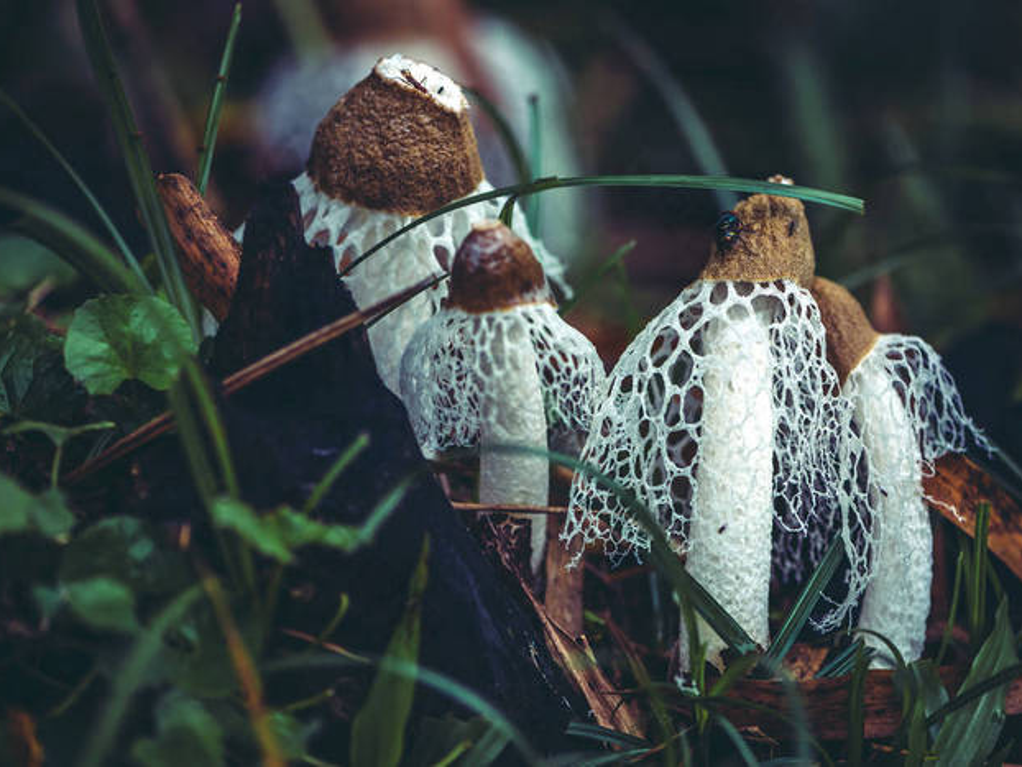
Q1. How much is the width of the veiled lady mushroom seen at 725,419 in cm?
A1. 7.2

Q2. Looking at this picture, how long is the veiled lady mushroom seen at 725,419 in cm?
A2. 14.0

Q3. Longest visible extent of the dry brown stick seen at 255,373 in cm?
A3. 10.7

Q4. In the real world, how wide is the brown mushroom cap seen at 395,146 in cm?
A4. 4.9

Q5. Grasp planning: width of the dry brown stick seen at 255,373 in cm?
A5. 0.4

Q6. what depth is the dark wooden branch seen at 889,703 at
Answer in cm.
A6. 32.1

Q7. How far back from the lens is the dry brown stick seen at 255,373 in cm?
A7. 29.7

